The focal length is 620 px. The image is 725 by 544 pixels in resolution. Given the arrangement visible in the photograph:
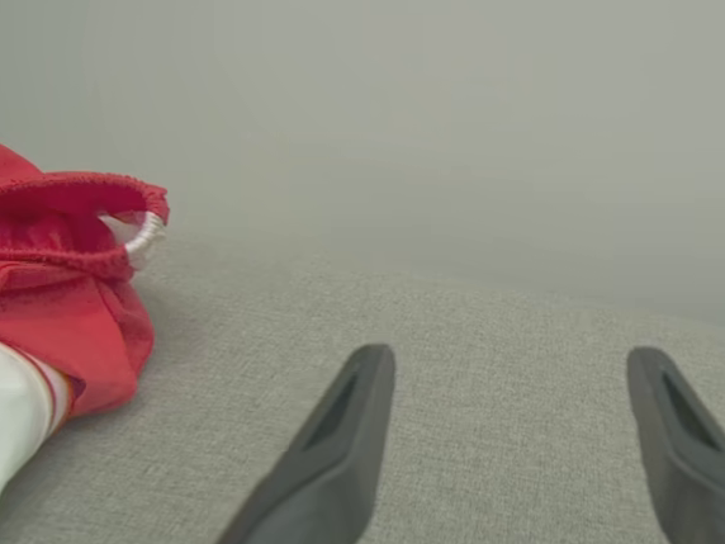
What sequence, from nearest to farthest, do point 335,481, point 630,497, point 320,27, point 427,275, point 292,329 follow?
point 335,481 < point 630,497 < point 292,329 < point 427,275 < point 320,27

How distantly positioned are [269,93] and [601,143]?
368mm

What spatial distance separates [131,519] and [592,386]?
213 millimetres

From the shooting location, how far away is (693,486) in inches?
2.57

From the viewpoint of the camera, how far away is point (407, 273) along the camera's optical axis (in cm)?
43.6

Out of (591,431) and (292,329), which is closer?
(591,431)

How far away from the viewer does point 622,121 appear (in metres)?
0.61

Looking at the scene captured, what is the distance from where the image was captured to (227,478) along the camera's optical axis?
10.14 inches

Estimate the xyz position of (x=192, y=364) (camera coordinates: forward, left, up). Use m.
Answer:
(0.326, 0.079, -0.045)

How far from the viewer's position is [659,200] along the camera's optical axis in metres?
0.63

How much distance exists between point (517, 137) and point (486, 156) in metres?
0.04

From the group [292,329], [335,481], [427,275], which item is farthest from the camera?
[427,275]

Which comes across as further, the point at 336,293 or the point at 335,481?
the point at 336,293

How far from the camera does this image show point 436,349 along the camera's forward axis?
340mm

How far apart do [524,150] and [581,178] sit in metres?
0.07

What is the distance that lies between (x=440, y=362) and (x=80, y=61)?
2.176 ft

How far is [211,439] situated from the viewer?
278mm

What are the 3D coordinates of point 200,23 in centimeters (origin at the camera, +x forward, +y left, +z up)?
(73.8, 16.4, 26.2)

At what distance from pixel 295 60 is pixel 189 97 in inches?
5.54

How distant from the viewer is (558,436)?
27.3 cm

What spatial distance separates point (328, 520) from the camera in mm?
79

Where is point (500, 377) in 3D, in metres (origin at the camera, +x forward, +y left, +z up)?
(0.315, -0.070, -0.055)
